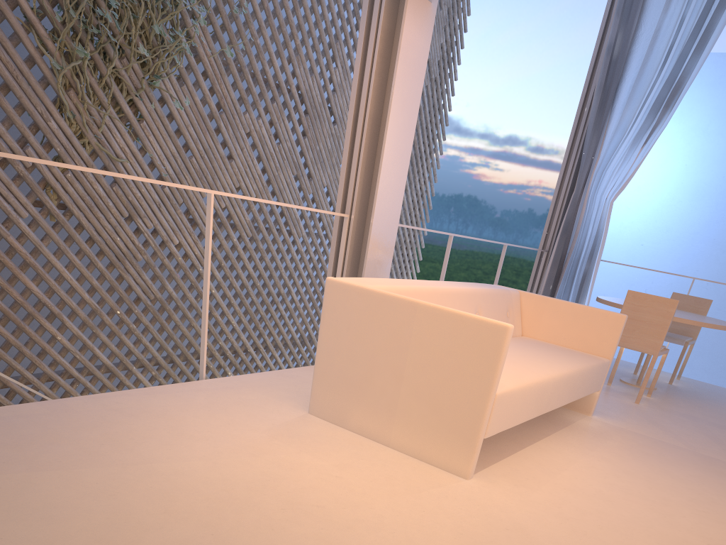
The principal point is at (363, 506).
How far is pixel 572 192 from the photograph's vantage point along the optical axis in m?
3.22

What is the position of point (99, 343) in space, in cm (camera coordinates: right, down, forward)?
(-202, -126, 448)

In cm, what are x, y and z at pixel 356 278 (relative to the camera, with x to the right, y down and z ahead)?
(-2, -58, 148)

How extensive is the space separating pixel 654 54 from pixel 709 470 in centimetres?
235

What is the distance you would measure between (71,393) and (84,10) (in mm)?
1584

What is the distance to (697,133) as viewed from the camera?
768cm

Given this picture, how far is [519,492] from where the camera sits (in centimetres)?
132

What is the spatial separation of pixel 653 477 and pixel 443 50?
4.80m

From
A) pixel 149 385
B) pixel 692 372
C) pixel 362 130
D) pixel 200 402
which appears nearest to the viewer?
pixel 200 402

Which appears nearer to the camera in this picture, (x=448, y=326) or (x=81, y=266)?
(x=448, y=326)

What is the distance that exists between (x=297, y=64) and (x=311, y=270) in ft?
3.95

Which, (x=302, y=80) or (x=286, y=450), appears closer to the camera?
(x=286, y=450)

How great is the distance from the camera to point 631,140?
117 inches

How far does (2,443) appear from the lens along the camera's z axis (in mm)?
1105

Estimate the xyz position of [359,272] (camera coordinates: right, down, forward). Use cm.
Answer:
(-1, -81, 202)

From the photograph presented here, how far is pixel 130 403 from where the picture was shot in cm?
141

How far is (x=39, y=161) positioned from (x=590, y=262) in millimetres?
2869

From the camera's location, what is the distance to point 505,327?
1.19 metres

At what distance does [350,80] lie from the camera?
12.7 ft

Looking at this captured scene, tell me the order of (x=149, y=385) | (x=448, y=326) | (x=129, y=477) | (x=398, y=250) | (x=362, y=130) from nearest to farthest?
1. (x=129, y=477)
2. (x=448, y=326)
3. (x=362, y=130)
4. (x=149, y=385)
5. (x=398, y=250)

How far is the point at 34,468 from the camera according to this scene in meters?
1.04

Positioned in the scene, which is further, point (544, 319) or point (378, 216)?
point (544, 319)

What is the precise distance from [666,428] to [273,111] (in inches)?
114
